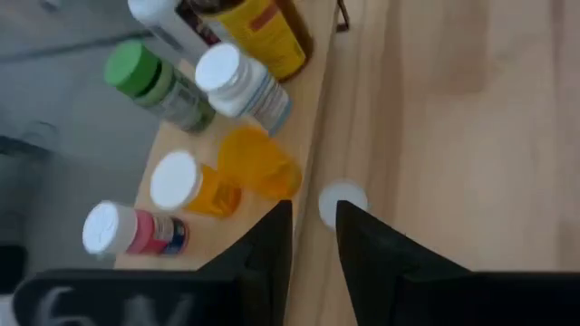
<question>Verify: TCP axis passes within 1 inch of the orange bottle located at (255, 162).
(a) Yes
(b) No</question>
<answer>(b)</answer>
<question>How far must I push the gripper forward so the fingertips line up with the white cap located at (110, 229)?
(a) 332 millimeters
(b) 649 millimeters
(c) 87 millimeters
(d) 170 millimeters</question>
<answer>(c)</answer>
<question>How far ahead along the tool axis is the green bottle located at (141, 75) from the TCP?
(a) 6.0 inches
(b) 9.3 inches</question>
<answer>(a)</answer>
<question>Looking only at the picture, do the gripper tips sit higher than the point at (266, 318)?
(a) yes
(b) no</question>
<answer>(a)</answer>
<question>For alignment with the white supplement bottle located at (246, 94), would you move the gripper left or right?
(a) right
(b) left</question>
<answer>(b)</answer>
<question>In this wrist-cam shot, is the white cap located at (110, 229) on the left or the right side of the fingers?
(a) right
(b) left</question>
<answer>(b)</answer>
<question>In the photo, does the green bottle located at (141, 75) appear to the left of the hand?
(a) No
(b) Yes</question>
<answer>(b)</answer>
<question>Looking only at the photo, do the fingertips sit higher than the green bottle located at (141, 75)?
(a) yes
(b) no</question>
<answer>(b)</answer>
